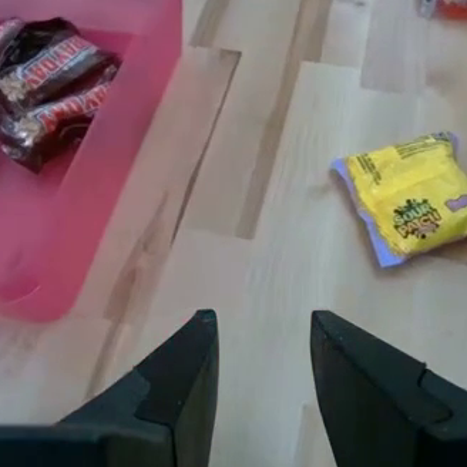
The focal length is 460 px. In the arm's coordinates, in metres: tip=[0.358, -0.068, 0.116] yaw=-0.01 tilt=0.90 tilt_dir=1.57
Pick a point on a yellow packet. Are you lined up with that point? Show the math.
Yellow packet: at (423, 207)
Where the gripper would land if lowered straight down: (248, 428)
Offset right in the image: about 0.096 m
Offset up in the image: about 0.107 m
Image right, in the arm's axes = (cos(yaw), sin(yaw)) = (cos(-0.01), sin(-0.01)) = (1.000, -0.010)
Image up, in the arm's axes = (-sin(yaw), cos(yaw)) = (0.010, 1.000)
Move = offset right * image right + offset up * image up = 0.096 * (1.000, -0.010) + 0.107 * (0.010, 1.000) = (0.097, 0.106) m
New position = tip + move = (0.358, -0.068) + (0.097, 0.106) = (0.455, 0.038) m
Distance to move = sqrt(0.097^2 + 0.106^2) = 0.144 m
Lined up (within 0.02 m)? 0.144 >= 0.02, so no
